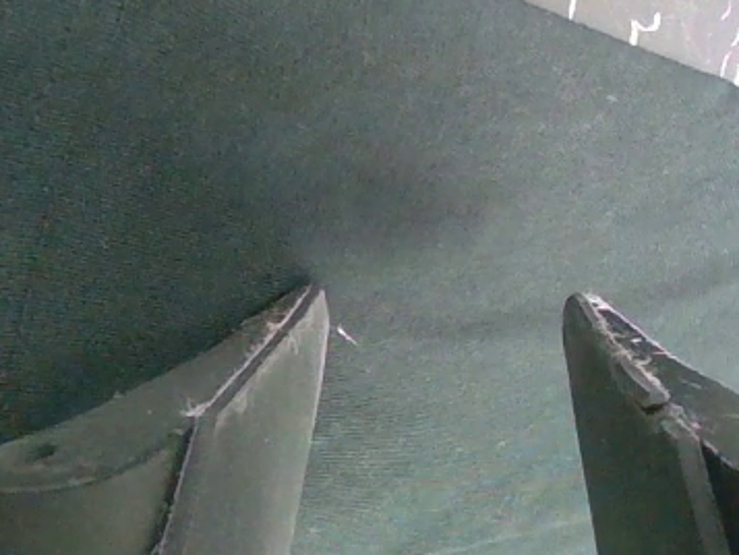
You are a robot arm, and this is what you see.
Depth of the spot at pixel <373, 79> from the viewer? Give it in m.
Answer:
0.142
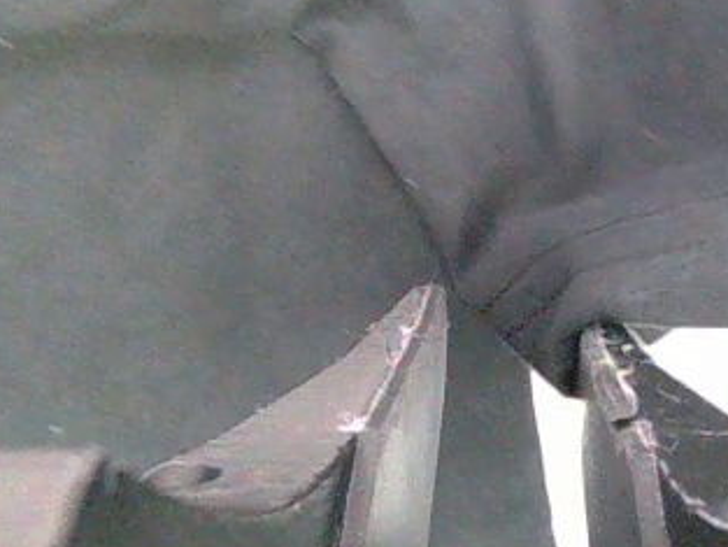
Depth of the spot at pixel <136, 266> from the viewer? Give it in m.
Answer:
0.151
